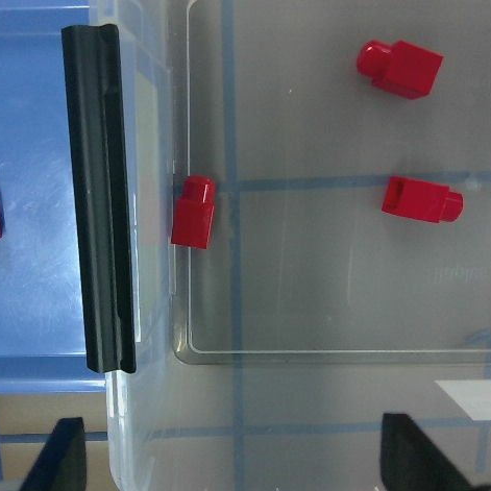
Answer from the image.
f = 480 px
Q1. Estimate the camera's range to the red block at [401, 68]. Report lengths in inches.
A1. Roughly 14.5in.

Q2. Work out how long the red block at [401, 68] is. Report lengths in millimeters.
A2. I'd guess 60mm.

